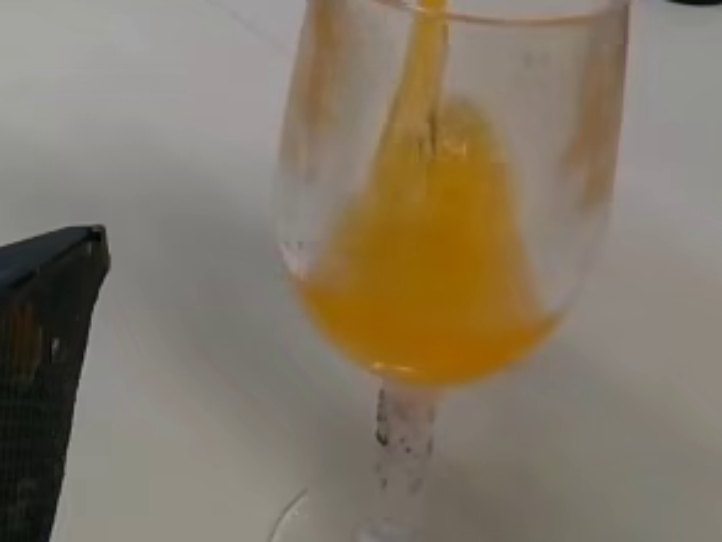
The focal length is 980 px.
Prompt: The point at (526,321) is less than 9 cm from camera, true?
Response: no

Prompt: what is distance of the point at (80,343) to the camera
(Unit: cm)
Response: ~9.7 cm

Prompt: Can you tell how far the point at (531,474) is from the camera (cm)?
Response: ~31.5 cm

